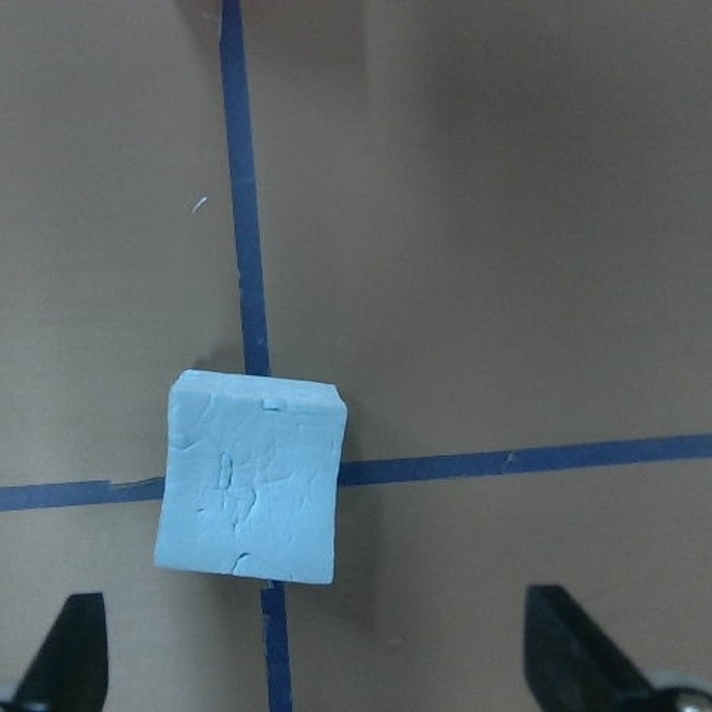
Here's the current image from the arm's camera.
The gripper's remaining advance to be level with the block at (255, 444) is 62mm.
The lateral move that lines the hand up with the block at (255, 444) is 13mm left.
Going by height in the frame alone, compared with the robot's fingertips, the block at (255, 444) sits higher.
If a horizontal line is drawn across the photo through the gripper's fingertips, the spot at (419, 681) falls below it.
